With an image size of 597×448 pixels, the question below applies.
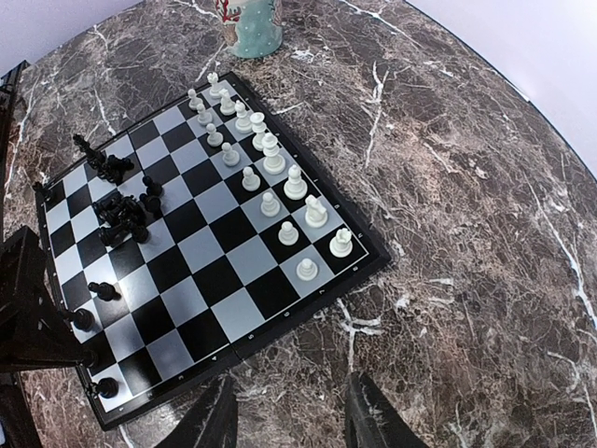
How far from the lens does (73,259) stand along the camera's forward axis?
261 mm

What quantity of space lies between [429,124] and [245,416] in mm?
337

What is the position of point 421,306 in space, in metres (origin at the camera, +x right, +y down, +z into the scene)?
(0.108, 0.068, 0.244)

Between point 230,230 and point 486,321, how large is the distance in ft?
0.771

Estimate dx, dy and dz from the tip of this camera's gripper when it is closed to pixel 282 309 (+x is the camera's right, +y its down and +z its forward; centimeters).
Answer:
(-0.6, 1.2, 14.1)

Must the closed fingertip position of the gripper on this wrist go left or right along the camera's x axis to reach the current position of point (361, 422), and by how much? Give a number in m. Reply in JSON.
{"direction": "right", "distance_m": 0.019}

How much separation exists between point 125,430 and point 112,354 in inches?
2.79

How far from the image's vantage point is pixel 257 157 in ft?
0.958

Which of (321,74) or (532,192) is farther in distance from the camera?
(321,74)

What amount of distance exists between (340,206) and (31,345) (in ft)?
0.817

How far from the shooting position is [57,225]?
27.8cm

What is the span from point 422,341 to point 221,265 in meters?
0.174

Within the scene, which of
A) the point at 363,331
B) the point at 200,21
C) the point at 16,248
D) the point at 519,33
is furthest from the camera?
the point at 200,21

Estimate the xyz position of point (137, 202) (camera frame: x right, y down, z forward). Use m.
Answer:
(-0.143, -0.021, 0.277)

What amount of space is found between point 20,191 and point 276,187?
353mm

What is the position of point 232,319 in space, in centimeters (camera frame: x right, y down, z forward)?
(-4.3, 7.2, 23.4)

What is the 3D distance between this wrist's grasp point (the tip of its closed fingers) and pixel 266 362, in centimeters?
15.3

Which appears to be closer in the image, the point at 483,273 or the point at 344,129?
the point at 483,273

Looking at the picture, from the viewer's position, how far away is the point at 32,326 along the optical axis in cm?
14.1

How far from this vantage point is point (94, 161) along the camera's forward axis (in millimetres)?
299

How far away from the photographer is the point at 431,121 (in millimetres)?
321

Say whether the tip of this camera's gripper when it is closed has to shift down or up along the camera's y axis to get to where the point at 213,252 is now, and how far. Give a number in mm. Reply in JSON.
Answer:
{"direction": "up", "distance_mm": 29}

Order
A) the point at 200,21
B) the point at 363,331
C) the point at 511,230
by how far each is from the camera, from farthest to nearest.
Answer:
the point at 200,21 → the point at 511,230 → the point at 363,331

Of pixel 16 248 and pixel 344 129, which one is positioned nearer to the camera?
pixel 16 248

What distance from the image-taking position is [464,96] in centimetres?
33.7

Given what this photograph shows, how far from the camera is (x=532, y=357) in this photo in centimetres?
21.4

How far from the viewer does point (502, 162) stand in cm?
29.5
